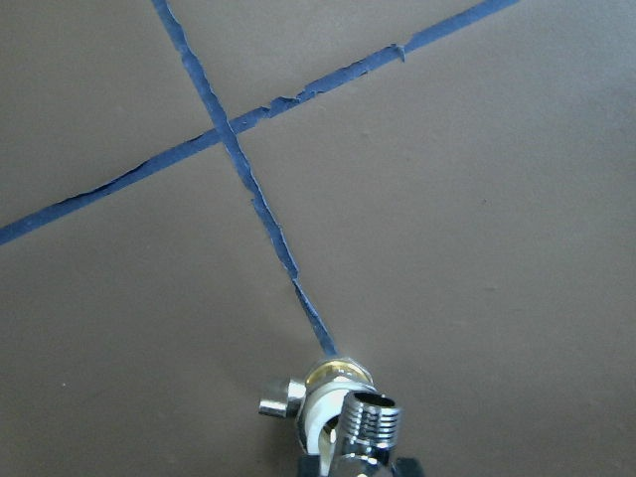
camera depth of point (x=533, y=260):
30 centimetres
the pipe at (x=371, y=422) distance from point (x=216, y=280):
17 centimetres
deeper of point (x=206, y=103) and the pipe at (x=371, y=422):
point (x=206, y=103)
